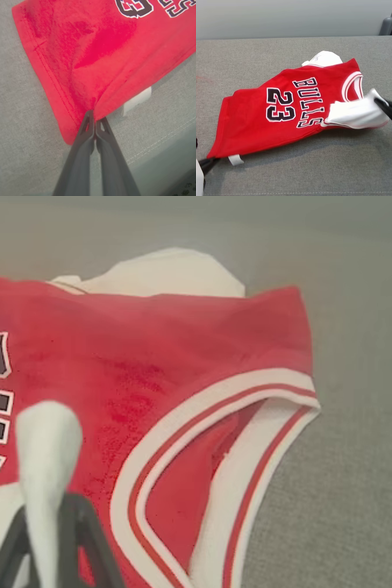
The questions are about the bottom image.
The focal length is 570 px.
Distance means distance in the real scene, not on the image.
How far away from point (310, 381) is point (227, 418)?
4.6 cm

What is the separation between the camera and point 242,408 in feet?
0.94

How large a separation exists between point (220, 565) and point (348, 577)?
4.8 centimetres

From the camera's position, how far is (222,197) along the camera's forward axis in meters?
0.70

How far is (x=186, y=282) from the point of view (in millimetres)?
337

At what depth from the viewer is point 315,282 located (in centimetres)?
37.1

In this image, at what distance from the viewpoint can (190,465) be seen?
10.40 inches

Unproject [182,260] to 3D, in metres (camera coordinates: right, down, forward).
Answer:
(-0.009, -0.077, 0.350)

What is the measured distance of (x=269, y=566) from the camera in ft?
0.79

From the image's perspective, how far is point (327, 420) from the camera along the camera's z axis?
29.2cm

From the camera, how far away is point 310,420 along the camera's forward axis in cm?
29.1

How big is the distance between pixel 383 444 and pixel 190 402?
0.09 m

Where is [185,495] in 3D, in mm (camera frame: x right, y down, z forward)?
(-5, 45, 254)

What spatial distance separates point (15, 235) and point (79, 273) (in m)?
0.08

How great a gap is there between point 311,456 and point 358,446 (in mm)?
22

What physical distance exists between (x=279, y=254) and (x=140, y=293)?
11.0 centimetres

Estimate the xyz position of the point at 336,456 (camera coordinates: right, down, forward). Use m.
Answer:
(0.060, 0.029, 0.278)

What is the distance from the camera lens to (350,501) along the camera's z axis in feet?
0.86
